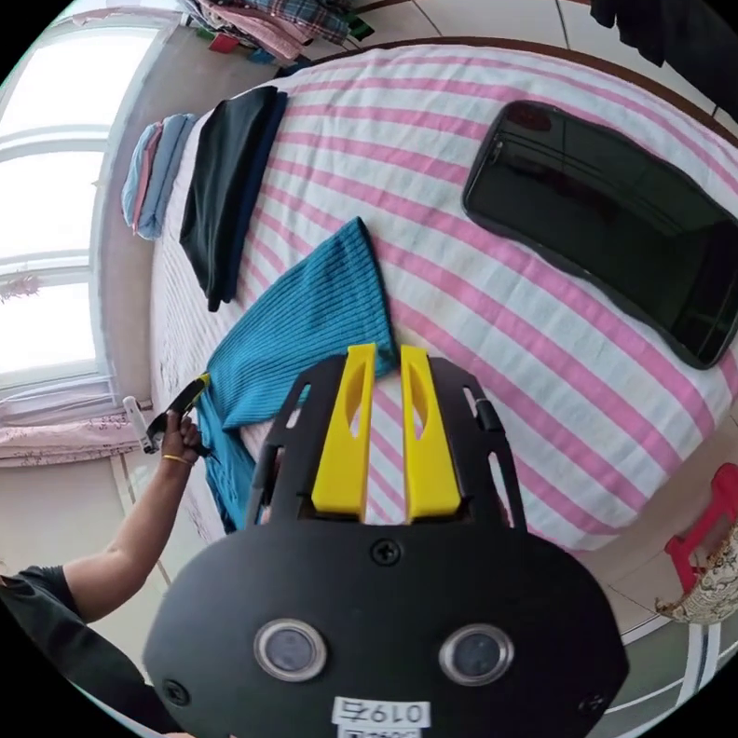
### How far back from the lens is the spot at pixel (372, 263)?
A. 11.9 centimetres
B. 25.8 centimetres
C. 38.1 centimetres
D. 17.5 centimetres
D.

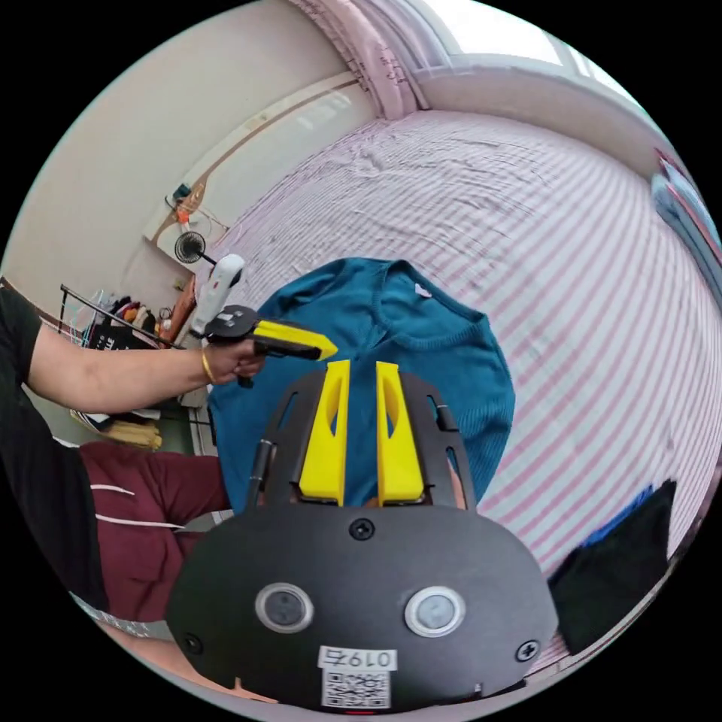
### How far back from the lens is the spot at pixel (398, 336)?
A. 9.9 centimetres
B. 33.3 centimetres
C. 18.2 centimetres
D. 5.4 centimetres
B.

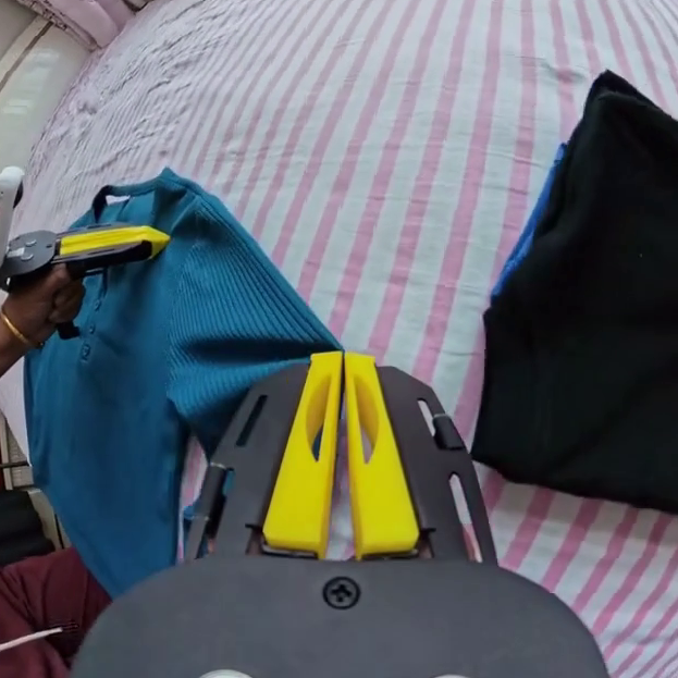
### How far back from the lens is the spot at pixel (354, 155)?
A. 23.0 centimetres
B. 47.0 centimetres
A.

